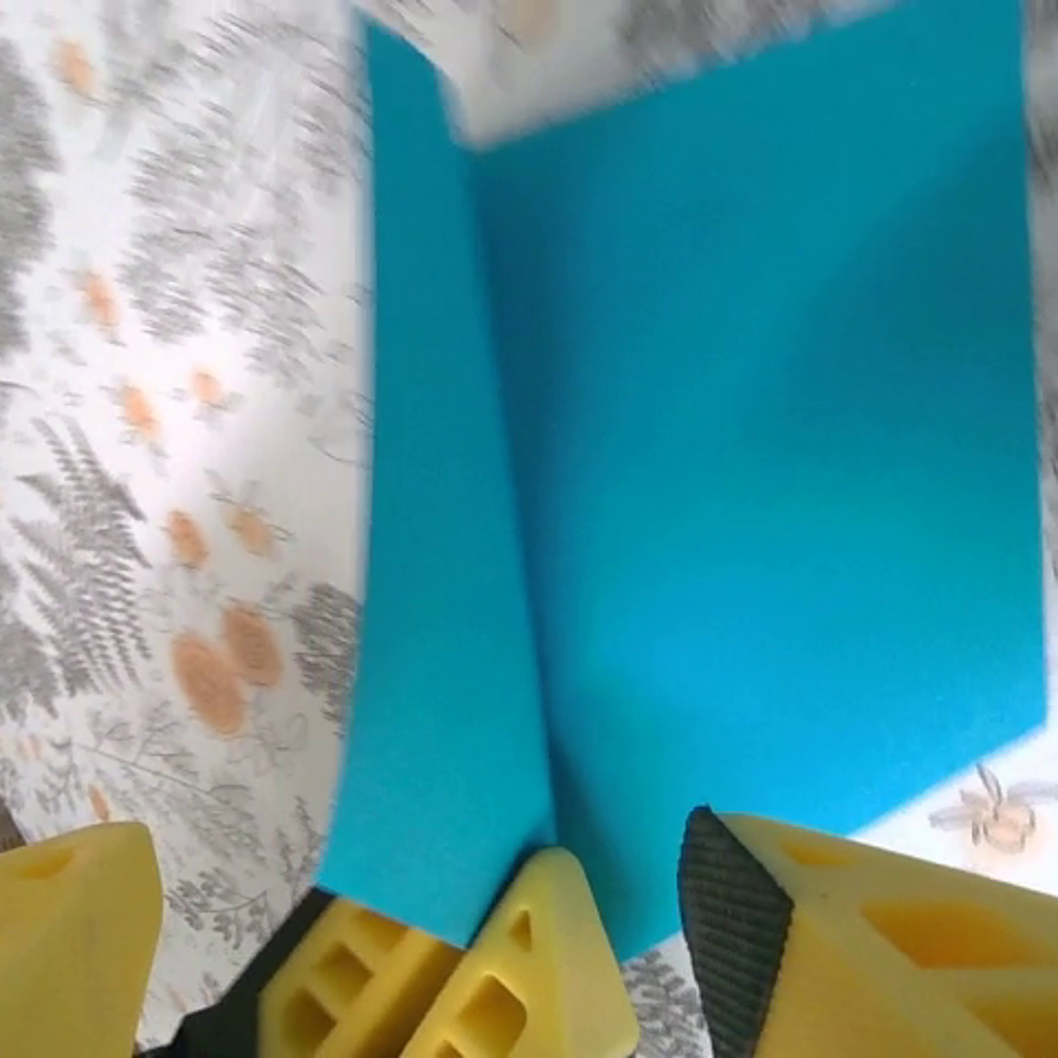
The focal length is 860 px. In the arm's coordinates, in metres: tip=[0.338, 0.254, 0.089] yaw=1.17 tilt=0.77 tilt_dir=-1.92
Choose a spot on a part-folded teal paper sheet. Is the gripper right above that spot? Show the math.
Part-folded teal paper sheet: pixel (704, 342)
Where the gripper would land: (744, 584)
Error right in the image ≈ -0.014 m
Error up in the image ≈ 0.038 m
Image right, in the arm's axes = (cos(yaw), sin(yaw)) = (cos(1.17), sin(1.17)) = (0.390, 0.921)
Image up, in the arm's axes = (-sin(yaw), cos(yaw)) = (-0.921, 0.390)
Move = error right × image right + error up × image up = -0.014 × (0.390, 0.921) + 0.038 × (-0.921, 0.390) = (-0.040, 0.002) m
Goal = tip + move = (0.338, 0.254) + (-0.040, 0.002) = (0.298, 0.256) m
Length of the move = √((-0.040)² + 0.002²) = 0.040 m
Lined up (within 0.02 m)? 0.040 ≥ 0.02, so no
